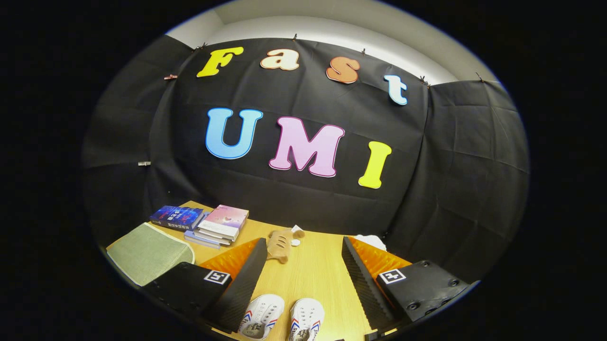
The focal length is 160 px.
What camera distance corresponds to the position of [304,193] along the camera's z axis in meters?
0.850

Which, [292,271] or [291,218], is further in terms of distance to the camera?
[291,218]

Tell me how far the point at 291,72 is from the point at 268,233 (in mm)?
1056

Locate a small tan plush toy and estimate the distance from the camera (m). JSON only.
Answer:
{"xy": [280, 244], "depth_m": 0.534}

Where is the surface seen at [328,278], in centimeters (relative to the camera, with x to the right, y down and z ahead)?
(7.6, 41.5, 43.7)

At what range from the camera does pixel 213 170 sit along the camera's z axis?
80.6 cm

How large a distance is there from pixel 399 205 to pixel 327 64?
120.5cm

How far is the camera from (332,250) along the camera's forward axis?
624mm

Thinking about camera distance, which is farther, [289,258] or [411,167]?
[411,167]

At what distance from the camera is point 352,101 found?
0.808m

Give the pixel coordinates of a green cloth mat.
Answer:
[147, 253]

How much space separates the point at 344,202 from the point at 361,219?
18.2 cm

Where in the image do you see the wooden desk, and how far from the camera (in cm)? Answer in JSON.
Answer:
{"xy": [317, 270], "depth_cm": 48.1}

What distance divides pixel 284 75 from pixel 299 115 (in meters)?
0.341

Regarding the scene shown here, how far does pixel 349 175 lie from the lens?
0.861 m

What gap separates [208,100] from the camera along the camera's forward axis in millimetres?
730

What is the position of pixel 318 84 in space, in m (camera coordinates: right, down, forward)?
(0.068, -0.635, 0.774)

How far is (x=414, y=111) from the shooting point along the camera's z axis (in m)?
0.852

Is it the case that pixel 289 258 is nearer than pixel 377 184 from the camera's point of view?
Yes

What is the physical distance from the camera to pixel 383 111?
83.5cm
